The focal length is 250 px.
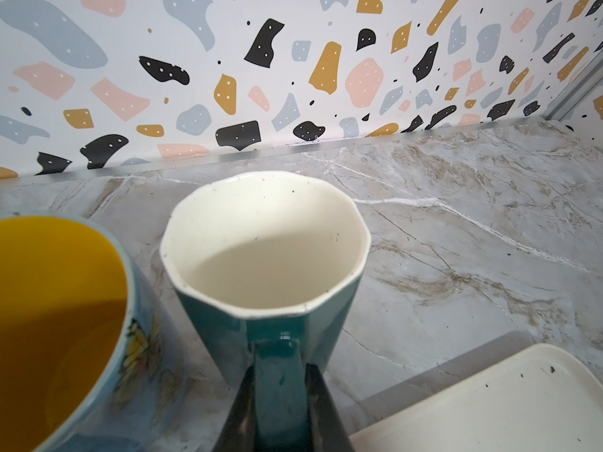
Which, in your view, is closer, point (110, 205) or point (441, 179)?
point (110, 205)

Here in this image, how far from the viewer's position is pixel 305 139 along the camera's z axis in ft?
1.23

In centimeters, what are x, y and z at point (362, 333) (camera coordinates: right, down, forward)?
(5.0, 8.4, 21.2)

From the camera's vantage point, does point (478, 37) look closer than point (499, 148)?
Yes

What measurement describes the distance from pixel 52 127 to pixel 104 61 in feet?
0.27

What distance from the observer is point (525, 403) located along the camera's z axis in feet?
0.67

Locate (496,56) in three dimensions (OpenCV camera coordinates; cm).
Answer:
(29.1, -23.7, 41.0)

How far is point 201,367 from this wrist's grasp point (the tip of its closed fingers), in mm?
114

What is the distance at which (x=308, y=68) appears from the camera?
0.30m

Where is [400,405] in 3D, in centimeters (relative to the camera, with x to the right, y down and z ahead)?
(7.2, 12.4, 18.6)

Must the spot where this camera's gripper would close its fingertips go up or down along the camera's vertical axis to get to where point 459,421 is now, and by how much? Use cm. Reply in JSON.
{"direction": "down", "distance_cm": 7.8}

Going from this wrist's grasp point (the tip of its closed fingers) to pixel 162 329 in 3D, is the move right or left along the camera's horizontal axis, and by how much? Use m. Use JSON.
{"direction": "left", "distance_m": 0.057}

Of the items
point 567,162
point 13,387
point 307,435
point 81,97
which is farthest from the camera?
point 567,162

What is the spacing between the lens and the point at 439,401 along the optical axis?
0.19 m

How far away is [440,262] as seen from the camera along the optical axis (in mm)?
273

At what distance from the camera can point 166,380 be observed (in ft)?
0.39

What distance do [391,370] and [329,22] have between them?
0.32m

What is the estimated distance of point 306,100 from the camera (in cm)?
33.1

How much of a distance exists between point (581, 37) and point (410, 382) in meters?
0.60

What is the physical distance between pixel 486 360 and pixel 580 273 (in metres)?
0.19

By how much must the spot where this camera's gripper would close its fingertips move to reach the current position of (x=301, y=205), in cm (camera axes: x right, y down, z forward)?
(0.6, -6.4, 4.1)

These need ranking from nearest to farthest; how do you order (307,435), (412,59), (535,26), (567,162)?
1. (307,435)
2. (412,59)
3. (535,26)
4. (567,162)

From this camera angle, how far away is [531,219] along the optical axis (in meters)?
0.34

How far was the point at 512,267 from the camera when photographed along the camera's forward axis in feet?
0.94

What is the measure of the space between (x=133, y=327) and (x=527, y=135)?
628 mm

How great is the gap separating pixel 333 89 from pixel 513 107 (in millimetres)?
415

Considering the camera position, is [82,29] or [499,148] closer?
[82,29]
